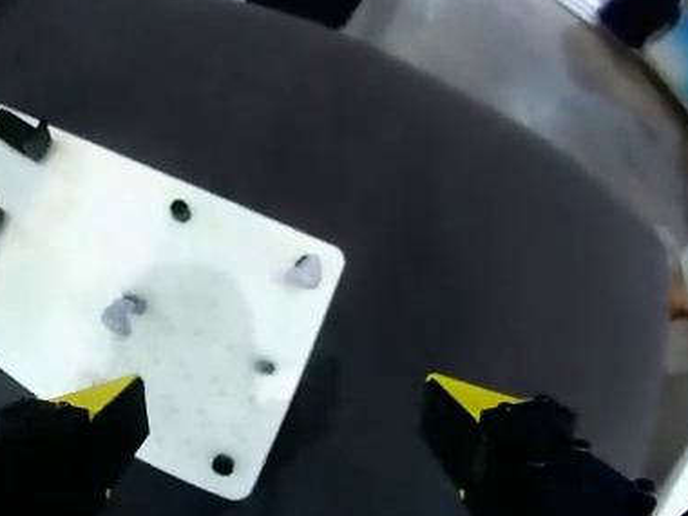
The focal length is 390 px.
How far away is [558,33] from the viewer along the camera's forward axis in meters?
1.587

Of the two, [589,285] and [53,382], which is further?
[589,285]

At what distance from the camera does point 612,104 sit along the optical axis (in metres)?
1.519

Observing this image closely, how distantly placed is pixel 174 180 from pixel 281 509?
0.681ft

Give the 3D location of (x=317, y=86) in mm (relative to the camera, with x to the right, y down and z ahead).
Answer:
(-17, -126, 262)

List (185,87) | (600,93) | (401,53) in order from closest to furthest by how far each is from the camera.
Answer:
(185,87)
(401,53)
(600,93)

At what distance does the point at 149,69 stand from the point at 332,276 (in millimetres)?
203

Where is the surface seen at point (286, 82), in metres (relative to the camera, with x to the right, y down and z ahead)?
(-0.039, -0.128, 0.257)

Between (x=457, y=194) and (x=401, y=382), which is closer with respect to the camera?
(x=401, y=382)

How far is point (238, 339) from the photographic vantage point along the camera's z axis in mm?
200

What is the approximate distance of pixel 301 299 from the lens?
8.43 inches

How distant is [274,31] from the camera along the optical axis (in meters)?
0.269

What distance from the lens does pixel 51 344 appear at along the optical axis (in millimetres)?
170

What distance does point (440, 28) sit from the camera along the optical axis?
1.333 metres

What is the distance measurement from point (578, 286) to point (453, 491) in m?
0.183

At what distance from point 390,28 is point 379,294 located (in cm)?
136.6

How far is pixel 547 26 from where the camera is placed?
5.181ft

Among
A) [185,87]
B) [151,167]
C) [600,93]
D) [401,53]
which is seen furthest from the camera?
[600,93]

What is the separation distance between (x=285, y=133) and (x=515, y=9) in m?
2.001

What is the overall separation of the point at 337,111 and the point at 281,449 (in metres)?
0.223

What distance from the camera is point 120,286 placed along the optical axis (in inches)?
7.50

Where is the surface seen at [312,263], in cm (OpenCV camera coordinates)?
(-1.7, 0.3, 20.5)

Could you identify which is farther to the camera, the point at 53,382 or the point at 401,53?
the point at 401,53
